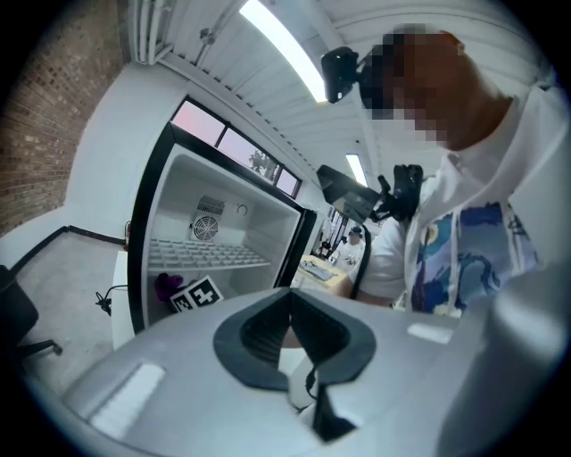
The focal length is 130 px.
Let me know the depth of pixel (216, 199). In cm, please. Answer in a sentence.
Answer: Seen from the camera, pixel (216, 199) lies at a depth of 35.1 centimetres.
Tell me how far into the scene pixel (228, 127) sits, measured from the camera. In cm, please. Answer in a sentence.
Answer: Pixel (228, 127) lies at roughly 193.4 centimetres from the camera.
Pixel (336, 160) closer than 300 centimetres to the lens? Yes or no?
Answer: yes
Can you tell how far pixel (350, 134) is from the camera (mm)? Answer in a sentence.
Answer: In this image, the depth of pixel (350, 134) is roughly 1603 millimetres.
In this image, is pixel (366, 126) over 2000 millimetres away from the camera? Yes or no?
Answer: no
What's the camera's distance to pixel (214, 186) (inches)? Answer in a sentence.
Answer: Pixel (214, 186) is at a depth of 13.3 inches.
